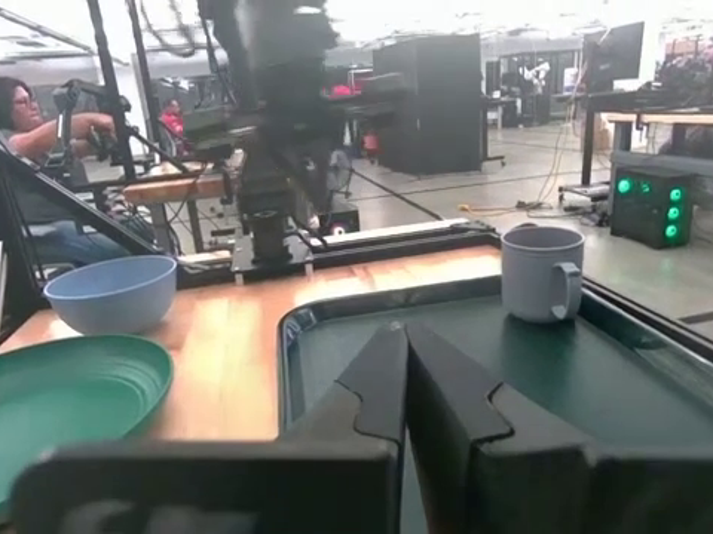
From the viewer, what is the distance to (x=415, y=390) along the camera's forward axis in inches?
3.45

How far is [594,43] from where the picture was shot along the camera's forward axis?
12.398 feet

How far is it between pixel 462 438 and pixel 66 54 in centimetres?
438.2

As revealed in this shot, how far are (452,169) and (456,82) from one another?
89.9 cm

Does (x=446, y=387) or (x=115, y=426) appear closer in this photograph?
(x=446, y=387)

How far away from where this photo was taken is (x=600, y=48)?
374.1cm

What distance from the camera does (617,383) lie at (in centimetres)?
41.4

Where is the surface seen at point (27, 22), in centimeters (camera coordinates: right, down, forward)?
(-237.7, -176.6, 342.3)

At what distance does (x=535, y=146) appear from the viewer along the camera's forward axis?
5.151 metres

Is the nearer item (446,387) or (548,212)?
(446,387)

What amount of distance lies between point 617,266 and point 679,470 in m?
3.322

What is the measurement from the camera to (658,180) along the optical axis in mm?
3114

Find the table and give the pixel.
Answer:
(228, 312)

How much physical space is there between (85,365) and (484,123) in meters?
5.104

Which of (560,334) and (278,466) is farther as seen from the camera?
(560,334)

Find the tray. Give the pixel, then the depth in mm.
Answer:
[465,335], 524 mm

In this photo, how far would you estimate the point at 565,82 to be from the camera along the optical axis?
4.987 meters

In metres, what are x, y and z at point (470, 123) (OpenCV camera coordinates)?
(1.204, -1.516, 5.024)

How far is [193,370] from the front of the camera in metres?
0.502
